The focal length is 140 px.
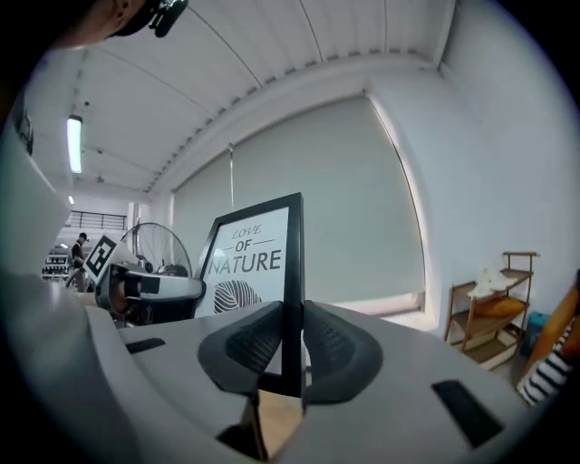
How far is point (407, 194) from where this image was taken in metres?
1.03

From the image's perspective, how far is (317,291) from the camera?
1266mm

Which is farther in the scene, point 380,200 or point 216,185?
point 216,185

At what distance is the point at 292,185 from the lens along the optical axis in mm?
1440

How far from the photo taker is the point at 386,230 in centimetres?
109.5

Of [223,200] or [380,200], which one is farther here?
[223,200]

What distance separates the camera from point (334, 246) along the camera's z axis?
1.25 m

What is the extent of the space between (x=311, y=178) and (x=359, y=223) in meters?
0.67

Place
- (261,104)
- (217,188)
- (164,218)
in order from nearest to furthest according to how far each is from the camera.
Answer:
(261,104) < (217,188) < (164,218)

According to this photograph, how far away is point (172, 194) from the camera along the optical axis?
2.71 m

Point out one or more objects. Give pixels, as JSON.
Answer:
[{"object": "leaf drawing", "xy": [237, 295]}]

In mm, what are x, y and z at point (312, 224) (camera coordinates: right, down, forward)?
(209, -66, 1340)

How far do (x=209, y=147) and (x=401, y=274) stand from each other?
3094 millimetres

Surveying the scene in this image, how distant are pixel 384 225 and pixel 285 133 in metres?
1.55

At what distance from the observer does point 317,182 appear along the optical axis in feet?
4.40

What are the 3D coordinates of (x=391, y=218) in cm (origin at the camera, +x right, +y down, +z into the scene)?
(91.1, -11.1, 108.4)

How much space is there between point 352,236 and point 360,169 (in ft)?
2.16

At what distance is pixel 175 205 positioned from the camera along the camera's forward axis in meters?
2.62
